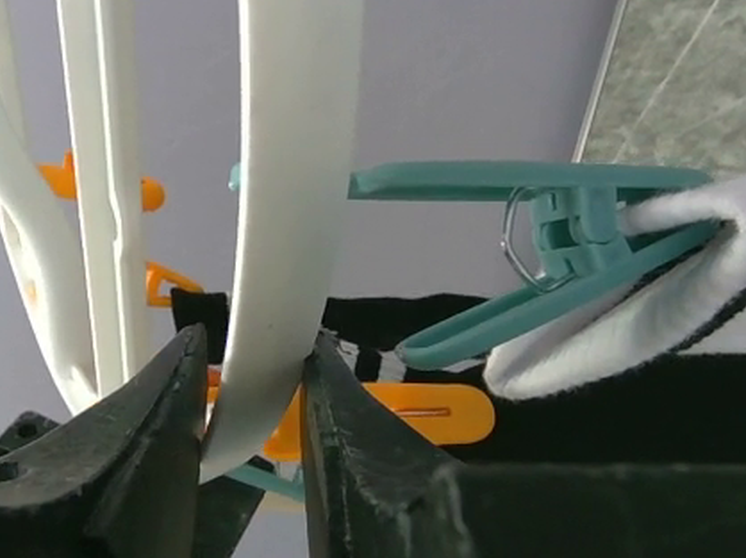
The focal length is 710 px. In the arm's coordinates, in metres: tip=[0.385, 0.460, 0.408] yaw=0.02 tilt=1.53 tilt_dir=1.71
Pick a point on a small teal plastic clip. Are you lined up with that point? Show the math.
Small teal plastic clip: pixel (550, 236)
Spot straight below the gripper: (500, 384)
Offset right in the picture ≈ 0.032 m
Offset up in the picture ≈ 0.020 m
Picture right, in the arm's axes = (cos(yaw), sin(yaw)) = (cos(0.02), sin(0.02)) = (1.000, 0.020)
Picture up, in the arm's axes = (-sin(yaw), cos(yaw)) = (-0.020, 1.000)
Move = offset right × picture right + offset up × picture up = 0.032 × (1.000, 0.020) + 0.020 × (-0.020, 1.000) = (0.032, 0.021) m
Target = tip + move = (0.385, 0.460) + (0.032, 0.021) = (0.417, 0.481) m
Length of the move = √(0.032² + 0.021²) = 0.038 m
Lined up (within 0.02 m)? 0.038 ≥ 0.02, so no
